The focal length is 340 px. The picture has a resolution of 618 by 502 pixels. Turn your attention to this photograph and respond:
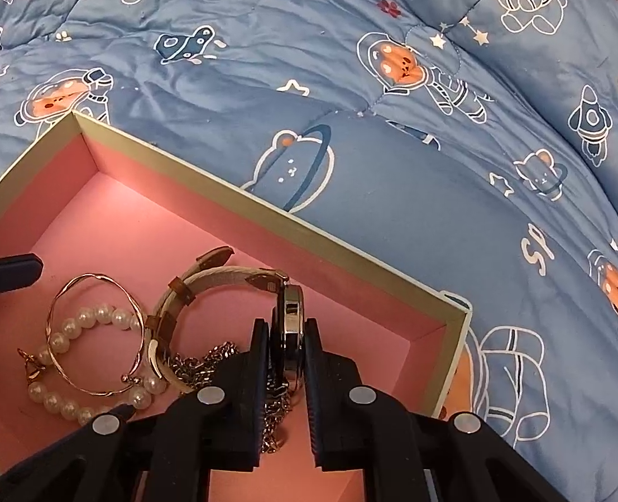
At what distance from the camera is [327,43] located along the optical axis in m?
0.238

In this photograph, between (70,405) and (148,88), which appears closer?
(70,405)

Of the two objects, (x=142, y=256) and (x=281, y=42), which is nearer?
(x=142, y=256)

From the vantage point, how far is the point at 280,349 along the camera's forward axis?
0.368 ft

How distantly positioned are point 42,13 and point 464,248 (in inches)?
16.26

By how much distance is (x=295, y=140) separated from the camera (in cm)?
18.0

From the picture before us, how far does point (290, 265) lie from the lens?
149 millimetres

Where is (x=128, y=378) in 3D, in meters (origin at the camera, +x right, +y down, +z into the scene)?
(-0.076, 0.056, 0.125)

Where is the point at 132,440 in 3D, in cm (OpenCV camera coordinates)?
(-4.1, 4.5, 6.4)

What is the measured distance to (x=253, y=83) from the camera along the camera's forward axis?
0.718 feet

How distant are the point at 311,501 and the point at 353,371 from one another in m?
0.076

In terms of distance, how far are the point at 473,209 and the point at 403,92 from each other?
0.122 metres

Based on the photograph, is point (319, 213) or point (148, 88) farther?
point (148, 88)

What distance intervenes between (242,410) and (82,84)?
0.251 meters

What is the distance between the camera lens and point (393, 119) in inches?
8.99

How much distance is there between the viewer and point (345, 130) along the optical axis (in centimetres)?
17.8

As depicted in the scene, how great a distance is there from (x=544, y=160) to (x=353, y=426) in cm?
28.0

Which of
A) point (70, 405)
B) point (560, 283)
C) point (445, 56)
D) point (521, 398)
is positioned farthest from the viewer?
point (445, 56)

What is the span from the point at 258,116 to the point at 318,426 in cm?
17.0

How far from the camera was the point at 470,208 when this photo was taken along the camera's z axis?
0.547 feet

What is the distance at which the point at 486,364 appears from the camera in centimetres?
14.7

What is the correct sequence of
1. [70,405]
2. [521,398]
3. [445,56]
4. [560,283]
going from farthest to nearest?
[445,56] > [560,283] > [521,398] > [70,405]

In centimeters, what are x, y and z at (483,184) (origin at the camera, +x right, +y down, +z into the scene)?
(10.2, -3.7, 17.9)
